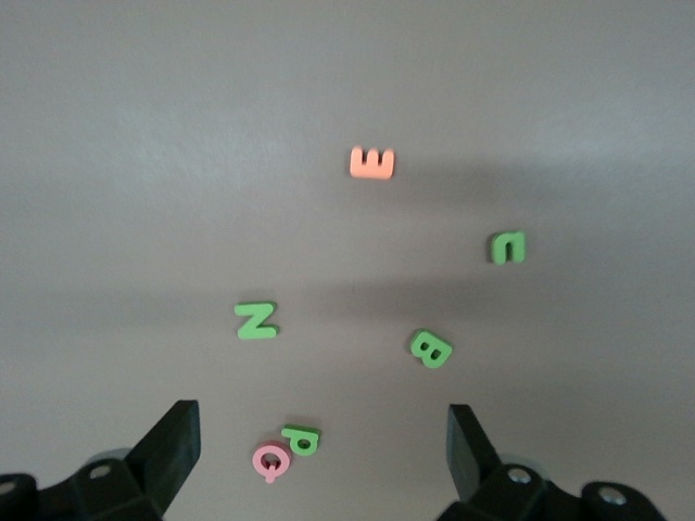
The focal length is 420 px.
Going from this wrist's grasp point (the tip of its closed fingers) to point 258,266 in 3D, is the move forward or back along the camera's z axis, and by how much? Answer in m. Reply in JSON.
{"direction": "forward", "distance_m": 0.174}

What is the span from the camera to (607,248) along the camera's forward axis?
0.33m

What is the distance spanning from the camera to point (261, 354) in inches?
14.00

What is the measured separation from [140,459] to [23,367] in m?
0.33

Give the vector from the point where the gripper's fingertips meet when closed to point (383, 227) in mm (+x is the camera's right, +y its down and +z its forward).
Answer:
(36, -92, 167)

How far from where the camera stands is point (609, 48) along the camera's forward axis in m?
0.30

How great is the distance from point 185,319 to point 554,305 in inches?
12.02

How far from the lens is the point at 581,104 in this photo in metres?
0.31

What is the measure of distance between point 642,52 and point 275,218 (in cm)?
29.6

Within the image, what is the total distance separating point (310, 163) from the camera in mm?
320

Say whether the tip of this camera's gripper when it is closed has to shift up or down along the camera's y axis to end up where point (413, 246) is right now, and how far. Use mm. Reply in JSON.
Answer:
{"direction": "up", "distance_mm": 77}

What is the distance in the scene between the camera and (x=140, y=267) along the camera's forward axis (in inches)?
13.35

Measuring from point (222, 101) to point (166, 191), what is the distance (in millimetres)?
81

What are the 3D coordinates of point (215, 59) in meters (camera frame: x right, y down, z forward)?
(-0.099, -0.150, 0.304)

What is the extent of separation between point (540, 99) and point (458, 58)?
0.07m

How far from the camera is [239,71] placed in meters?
0.31

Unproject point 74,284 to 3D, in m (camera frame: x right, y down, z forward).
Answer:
(-0.227, 0.016, 0.343)

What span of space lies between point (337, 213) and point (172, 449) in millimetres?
228

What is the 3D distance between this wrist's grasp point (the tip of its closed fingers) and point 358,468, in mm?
247

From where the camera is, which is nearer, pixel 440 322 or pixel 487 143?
pixel 487 143

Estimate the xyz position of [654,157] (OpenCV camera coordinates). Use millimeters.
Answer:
(232, -82, 318)

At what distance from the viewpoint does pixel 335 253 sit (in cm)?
33.6

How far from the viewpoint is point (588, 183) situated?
32.3 centimetres

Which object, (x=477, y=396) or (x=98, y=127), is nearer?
(x=98, y=127)
